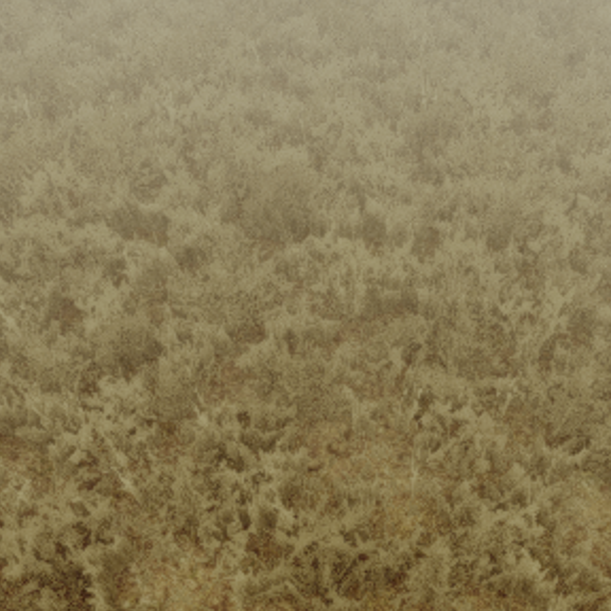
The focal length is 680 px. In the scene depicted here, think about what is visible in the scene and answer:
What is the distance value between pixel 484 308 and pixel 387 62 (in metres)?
4.72

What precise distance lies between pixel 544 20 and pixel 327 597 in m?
8.80

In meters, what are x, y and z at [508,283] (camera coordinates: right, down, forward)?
(1.69, -0.15, 5.60)

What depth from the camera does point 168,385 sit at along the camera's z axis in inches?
186

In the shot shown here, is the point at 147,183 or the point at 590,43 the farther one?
the point at 590,43

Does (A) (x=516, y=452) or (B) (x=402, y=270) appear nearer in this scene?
(A) (x=516, y=452)

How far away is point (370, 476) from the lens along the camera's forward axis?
4582 mm

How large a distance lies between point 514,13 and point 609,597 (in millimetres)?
7820

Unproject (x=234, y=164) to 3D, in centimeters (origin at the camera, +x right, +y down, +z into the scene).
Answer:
(-60, -121, 673)

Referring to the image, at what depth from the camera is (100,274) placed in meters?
5.88

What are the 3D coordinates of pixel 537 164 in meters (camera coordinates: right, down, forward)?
(2.32, -1.33, 6.88)

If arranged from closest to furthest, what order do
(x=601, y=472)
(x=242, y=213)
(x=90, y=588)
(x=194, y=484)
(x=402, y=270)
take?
(x=90, y=588) < (x=194, y=484) < (x=601, y=472) < (x=402, y=270) < (x=242, y=213)

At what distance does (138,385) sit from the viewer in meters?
4.83

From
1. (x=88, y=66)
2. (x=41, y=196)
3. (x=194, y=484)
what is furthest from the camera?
(x=88, y=66)

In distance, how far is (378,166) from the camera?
660 cm

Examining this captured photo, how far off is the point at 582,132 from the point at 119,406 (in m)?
5.24

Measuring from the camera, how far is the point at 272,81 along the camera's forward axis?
899cm

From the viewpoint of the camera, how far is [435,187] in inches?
268

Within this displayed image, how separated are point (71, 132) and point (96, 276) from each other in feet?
8.32

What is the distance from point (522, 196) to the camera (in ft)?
20.3

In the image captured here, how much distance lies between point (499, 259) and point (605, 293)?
3.22 feet

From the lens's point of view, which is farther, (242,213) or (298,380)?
(242,213)

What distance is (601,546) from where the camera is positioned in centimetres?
406
